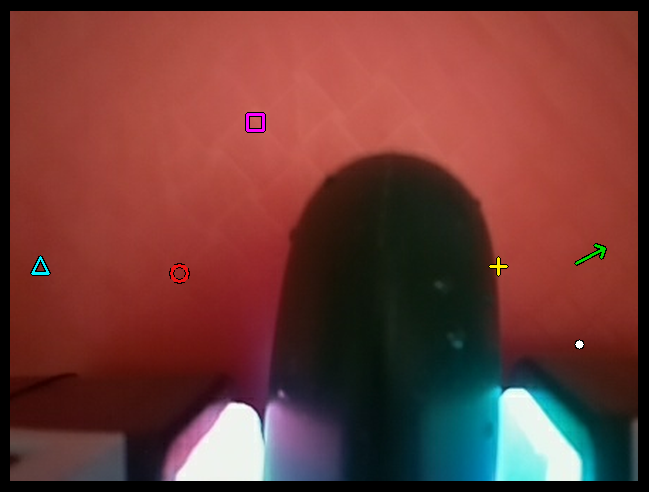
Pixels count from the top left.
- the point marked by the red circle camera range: 8 centimetres
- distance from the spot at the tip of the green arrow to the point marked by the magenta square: 6 centimetres
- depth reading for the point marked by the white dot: 8 centimetres
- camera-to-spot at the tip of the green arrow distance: 8 centimetres
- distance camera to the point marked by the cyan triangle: 8 centimetres
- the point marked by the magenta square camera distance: 8 centimetres
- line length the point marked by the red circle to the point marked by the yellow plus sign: 5 centimetres
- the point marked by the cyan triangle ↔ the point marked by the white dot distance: 9 centimetres
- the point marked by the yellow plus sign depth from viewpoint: 8 centimetres
